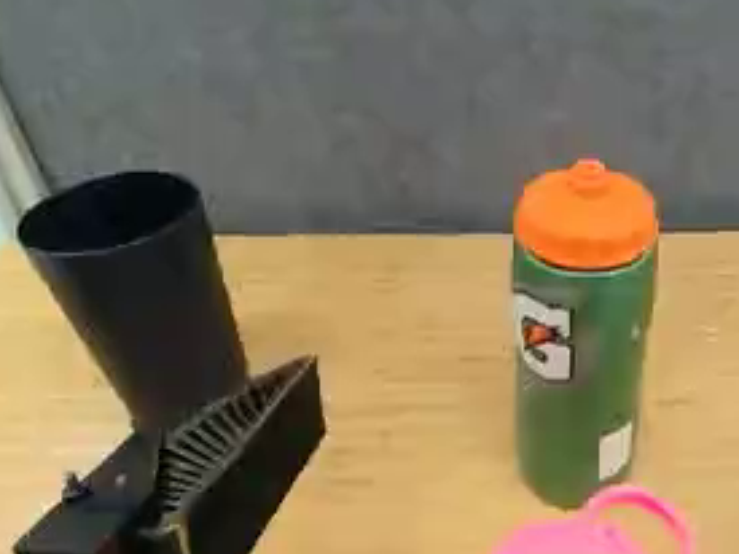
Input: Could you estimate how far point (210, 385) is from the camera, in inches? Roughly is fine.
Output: Around 18 inches
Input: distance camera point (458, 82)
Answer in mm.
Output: Around 578 millimetres
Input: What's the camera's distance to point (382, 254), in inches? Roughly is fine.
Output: Around 25 inches
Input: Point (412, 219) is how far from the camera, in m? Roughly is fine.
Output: Around 0.68 metres
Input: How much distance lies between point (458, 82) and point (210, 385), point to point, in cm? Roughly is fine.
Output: Around 32 centimetres
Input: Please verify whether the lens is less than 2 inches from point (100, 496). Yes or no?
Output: No
